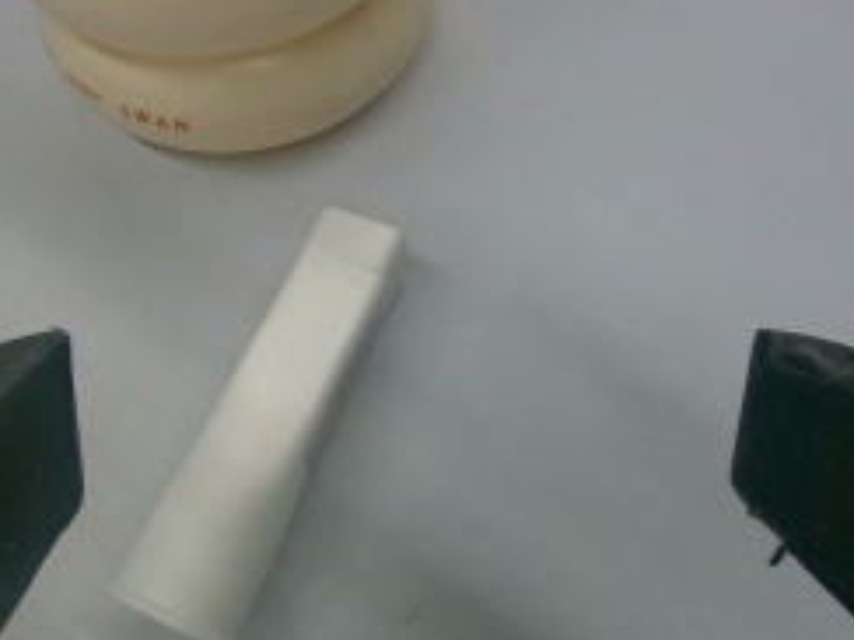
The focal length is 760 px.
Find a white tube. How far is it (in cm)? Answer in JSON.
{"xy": [197, 564], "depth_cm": 12.8}
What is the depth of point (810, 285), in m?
0.166
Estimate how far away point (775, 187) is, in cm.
17.8
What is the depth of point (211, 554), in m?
0.129
